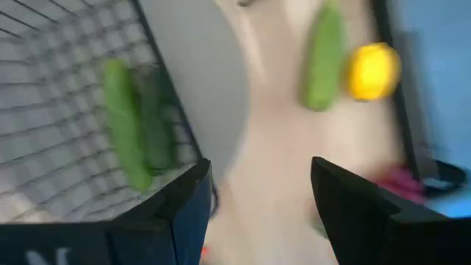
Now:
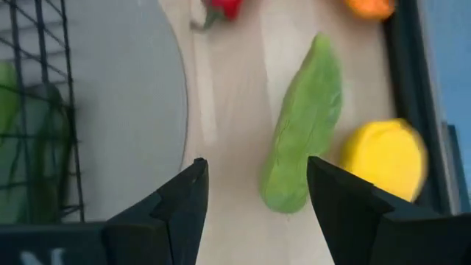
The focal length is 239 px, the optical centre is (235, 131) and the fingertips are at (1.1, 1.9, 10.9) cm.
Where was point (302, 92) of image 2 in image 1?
[322, 37]
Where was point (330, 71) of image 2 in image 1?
[336, 20]
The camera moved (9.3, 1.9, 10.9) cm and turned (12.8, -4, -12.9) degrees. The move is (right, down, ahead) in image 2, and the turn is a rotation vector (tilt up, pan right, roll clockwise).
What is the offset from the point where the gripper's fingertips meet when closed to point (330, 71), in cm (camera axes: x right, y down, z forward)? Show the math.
In image 1: (336, 20)
Lens distortion: too large to triangulate
Estimated depth: about 16.1 cm
Right of the camera = (x - centre x) * depth / focal length = (330 - 235) * 16.1 / 239 = 6.4 cm
Down from the camera = (y - centre y) * depth / focal length = (71 - 131) * 16.1 / 239 = -4.0 cm
Offset = (right, down, depth) - fingertips = (6.4, -4.0, 16.1) - (1.1, 1.9, 10.9) = (5.3, -5.9, 5.2) cm
Would closing now pinch that exact spot? no
